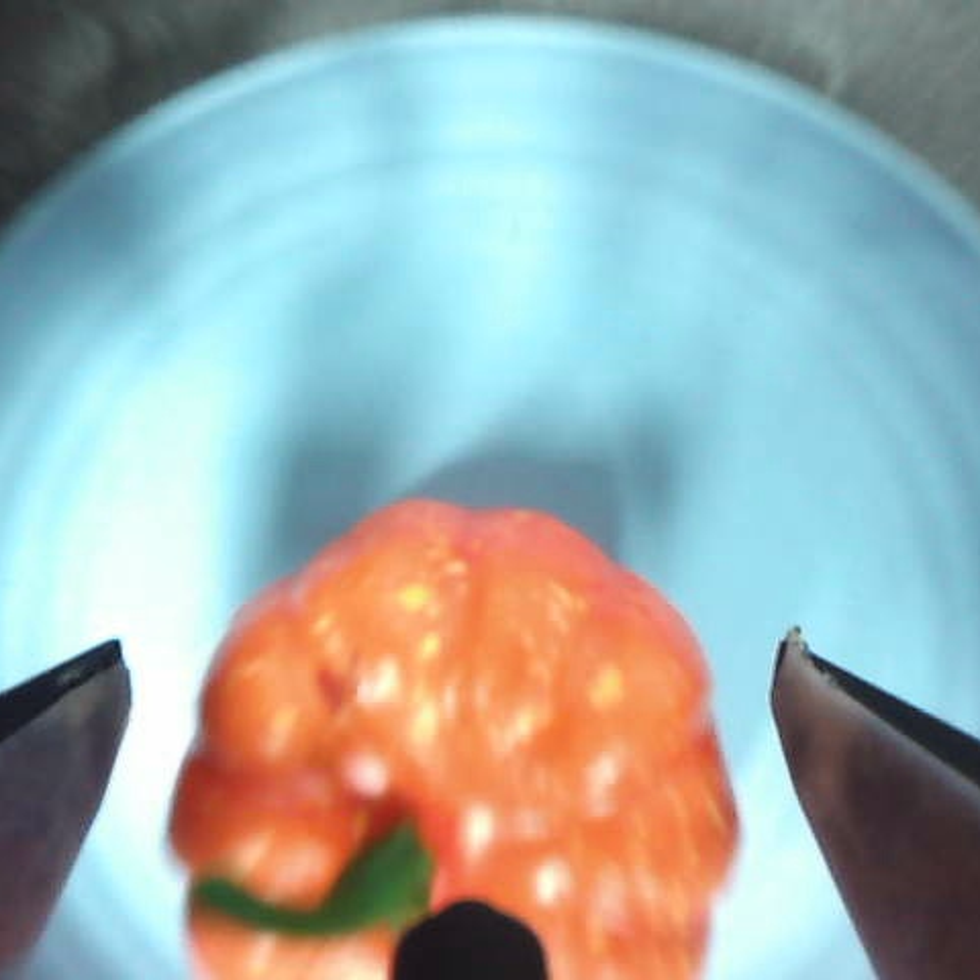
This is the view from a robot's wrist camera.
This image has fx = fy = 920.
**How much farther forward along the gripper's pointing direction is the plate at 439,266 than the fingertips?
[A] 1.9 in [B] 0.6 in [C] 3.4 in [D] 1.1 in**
[A]

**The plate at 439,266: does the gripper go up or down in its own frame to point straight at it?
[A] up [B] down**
[A]

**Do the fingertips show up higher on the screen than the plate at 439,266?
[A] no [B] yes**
[A]

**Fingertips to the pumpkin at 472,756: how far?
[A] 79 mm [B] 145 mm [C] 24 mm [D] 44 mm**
[C]

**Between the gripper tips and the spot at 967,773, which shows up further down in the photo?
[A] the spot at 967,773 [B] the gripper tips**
[A]

